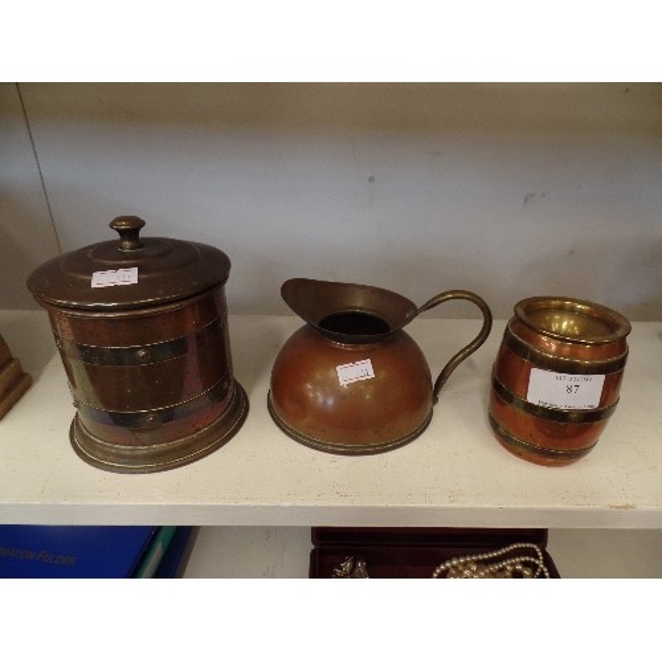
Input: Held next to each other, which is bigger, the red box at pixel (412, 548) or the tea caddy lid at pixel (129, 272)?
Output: The red box
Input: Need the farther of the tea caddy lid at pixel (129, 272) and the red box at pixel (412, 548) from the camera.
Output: The red box
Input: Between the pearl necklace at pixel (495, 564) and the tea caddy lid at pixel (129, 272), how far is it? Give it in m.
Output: 0.360 meters
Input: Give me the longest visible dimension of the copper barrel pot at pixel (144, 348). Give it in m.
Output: 0.155 meters
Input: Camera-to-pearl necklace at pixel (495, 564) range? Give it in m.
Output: 0.594 meters
